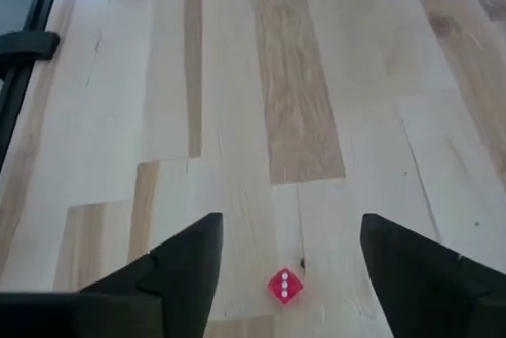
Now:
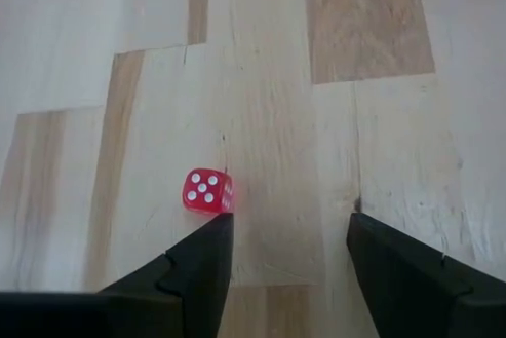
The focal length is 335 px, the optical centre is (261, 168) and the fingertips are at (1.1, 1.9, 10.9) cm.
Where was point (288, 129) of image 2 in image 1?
[257, 216]
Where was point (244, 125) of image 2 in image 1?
[229, 214]
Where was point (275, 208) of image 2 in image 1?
[251, 266]
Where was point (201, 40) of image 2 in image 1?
[198, 155]
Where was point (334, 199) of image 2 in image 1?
[287, 257]
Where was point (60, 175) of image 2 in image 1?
[102, 251]
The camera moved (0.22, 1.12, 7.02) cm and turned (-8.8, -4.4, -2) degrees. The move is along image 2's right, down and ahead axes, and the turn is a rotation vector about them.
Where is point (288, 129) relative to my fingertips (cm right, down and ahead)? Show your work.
In image 1: (257, 216)
Lens distortion: small
With the camera's turn undone = (257, 216) rotated by (8.8, 4.4, 2) degrees = (282, 165)
Shift in y = 165 - 129 = 36 px
Pixels from centre = 165 - 168 = -3 px
Depth = (focal length × move down - pixels from centre × move ahead) / shift = (335 × 1.12 - (-3) × 7.02) / 36 = (375.2 - (-21.06)) / 36 = 396.26 / 36 = 11.0 cm
Right of the camera = (x - centre x) × depth / focal length = (288 - 261) × 11.0 / 335 = 0.9 cm
Down from the camera = (y - centre y) × depth / focal length = (129 - 168) × 11.0 / 335 = -1.3 cm
From the fingertips = (right, down, depth) - fingertips = (0.9, -1.3, 11.0) - (1.1, 1.9, 10.9) = (-0.2, -3.2, 0.1) cm
Between the fingers? no
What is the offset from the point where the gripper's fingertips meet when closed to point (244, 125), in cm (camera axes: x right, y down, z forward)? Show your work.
In image 1: (229, 214)
Lens distortion: small
With the camera's turn undone = (229, 214) rotated by (8.8, 4.4, 2) degrees = (254, 161)
Shift in y = 161 - 125 = 36 px
Pixels from centre = 161 - 168 = -7 px
Depth = (focal length × move down - pixels from centre × move ahead) / shift = (335 × 1.12 - (-7) × 7.02) / 36 = (375.2 - (-49.14)) / 36 = 424.34 / 36 = 11.8 cm
Right of the camera = (x - centre x) × depth / focal length = (244 - 261) × 11.8 / 335 = -0.6 cm
Down from the camera = (y - centre y) × depth / focal length = (125 - 168) × 11.8 / 335 = -1.5 cm
From the fingertips = (right, down, depth) - fingertips = (-0.6, -1.5, 11.8) - (1.1, 1.9, 10.9) = (-1.7, -3.4, 0.9) cm
Between the fingers? no
